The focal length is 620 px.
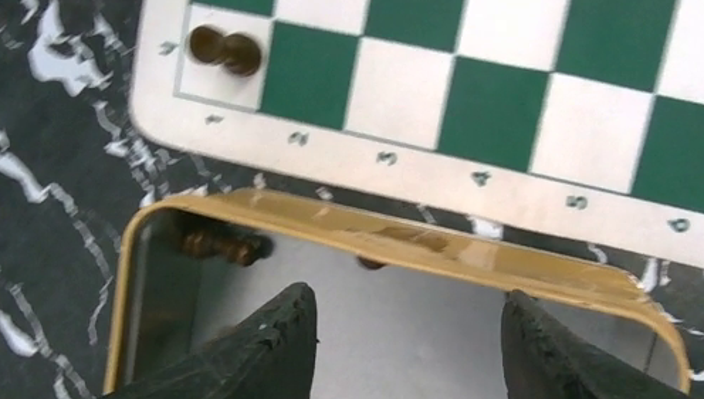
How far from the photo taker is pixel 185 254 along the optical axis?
24.9 centimetres

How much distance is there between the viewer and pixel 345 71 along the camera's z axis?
0.241 meters

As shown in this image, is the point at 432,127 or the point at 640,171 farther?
the point at 432,127

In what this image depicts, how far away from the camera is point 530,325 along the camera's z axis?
0.110 meters

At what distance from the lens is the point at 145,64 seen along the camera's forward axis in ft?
0.875

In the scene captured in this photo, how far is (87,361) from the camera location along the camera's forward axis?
11.41 inches

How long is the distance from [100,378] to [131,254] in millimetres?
107

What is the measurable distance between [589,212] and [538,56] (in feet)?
0.196

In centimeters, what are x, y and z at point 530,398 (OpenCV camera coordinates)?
(3.2, 3.6, 10.7)

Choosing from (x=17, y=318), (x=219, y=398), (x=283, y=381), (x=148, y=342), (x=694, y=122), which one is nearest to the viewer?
(x=219, y=398)

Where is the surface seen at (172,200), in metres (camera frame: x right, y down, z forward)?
(-0.057, 0.001, 0.205)

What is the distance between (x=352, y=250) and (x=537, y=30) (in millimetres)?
106

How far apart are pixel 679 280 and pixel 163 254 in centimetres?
18.9

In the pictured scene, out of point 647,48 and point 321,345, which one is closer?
point 647,48

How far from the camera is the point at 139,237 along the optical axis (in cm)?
21.4

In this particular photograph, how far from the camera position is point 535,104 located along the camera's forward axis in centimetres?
22.0

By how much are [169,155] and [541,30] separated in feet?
0.521

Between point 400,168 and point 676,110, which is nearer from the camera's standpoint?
point 676,110

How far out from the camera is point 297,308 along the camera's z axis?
126mm

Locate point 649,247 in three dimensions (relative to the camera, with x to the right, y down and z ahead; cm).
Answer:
(10.8, 1.7, 21.2)

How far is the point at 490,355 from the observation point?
9.10 inches

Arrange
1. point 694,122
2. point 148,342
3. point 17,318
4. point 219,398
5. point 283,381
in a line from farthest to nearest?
point 17,318
point 148,342
point 694,122
point 283,381
point 219,398

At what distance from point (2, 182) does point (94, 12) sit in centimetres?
9.0
